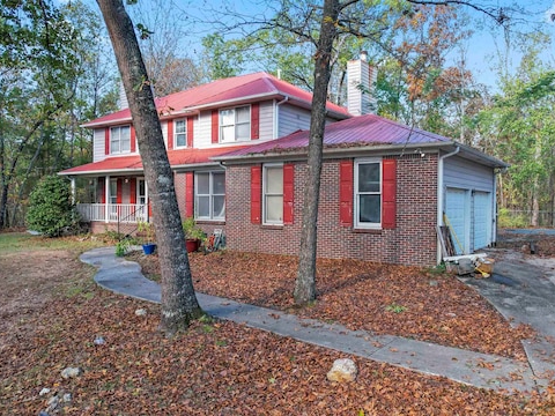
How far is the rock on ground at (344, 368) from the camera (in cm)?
376.8
